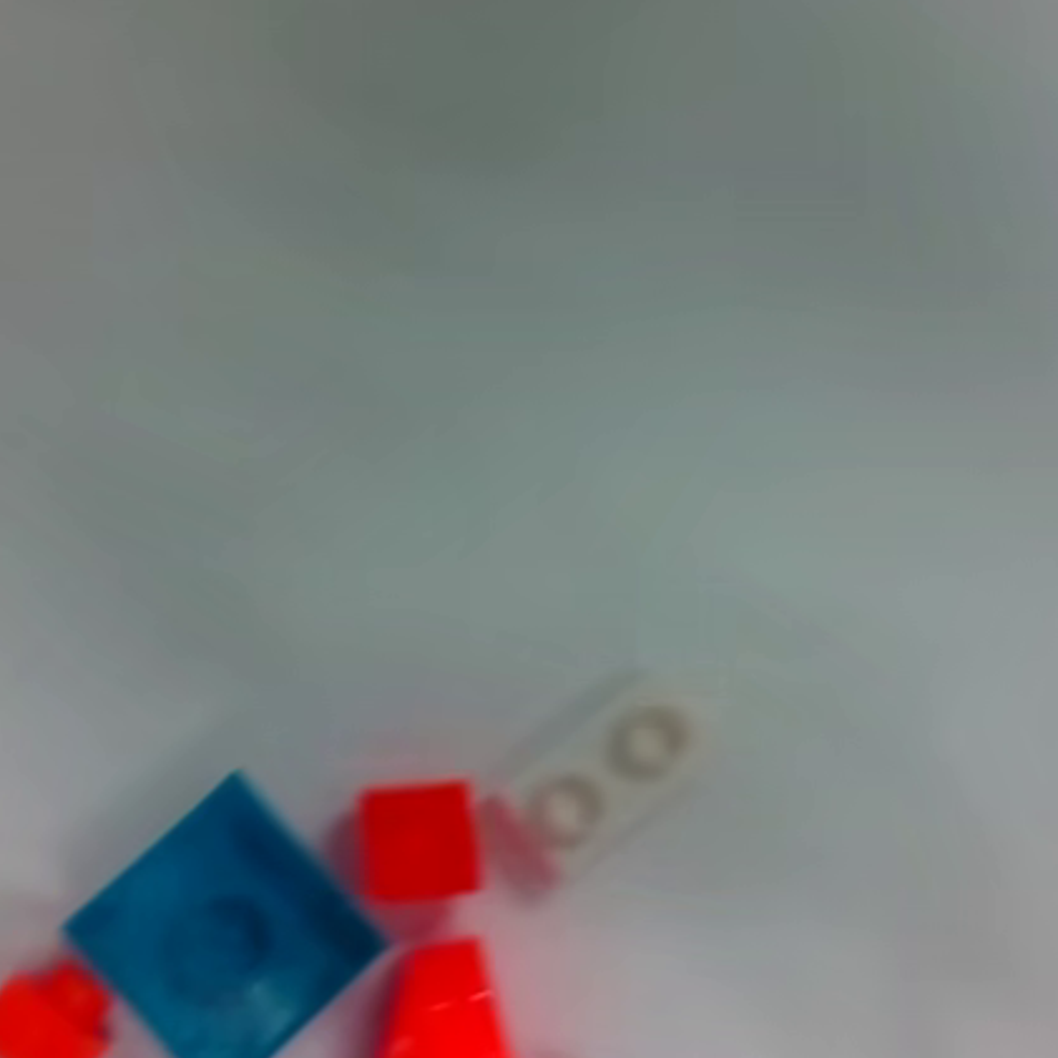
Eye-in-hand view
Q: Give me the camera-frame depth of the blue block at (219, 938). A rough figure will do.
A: 21 centimetres
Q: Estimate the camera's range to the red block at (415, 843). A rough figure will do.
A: 21 centimetres
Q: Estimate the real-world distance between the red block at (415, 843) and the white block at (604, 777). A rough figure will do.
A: 3 centimetres
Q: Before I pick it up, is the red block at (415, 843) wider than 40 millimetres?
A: No
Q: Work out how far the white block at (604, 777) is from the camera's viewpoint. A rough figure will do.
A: 21 centimetres
